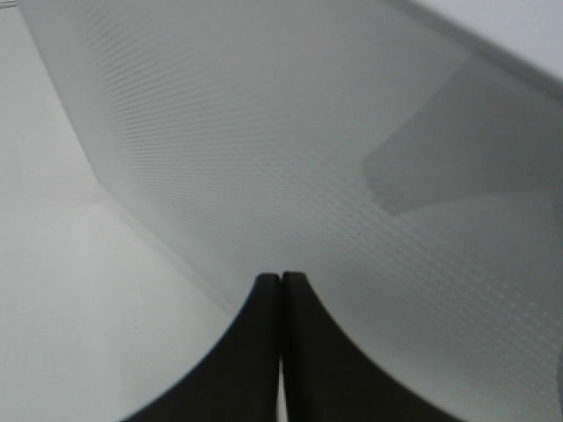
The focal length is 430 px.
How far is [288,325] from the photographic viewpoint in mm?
92

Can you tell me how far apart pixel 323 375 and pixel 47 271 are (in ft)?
0.86

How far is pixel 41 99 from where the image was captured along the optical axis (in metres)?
0.35

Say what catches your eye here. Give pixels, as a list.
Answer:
- door (290, 158)

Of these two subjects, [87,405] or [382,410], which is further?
[87,405]

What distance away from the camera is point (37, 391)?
0.25 m

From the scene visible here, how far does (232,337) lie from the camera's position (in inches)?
3.31

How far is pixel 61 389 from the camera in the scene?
248 millimetres

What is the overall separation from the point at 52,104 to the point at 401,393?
0.36 m

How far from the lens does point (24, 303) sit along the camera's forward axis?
270 mm

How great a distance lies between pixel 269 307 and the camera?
3.78 inches

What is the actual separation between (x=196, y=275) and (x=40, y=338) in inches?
3.81

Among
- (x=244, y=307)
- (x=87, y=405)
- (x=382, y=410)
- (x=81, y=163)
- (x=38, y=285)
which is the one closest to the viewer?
(x=382, y=410)

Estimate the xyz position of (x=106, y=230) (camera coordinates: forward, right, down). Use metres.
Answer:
(0.299, -0.119, 0.027)

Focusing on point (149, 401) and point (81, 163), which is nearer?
point (149, 401)

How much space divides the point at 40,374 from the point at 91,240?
0.09 meters

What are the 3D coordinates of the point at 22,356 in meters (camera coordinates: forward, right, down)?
(0.255, -0.150, 0.096)

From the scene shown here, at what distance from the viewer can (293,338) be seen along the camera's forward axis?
8.6 centimetres
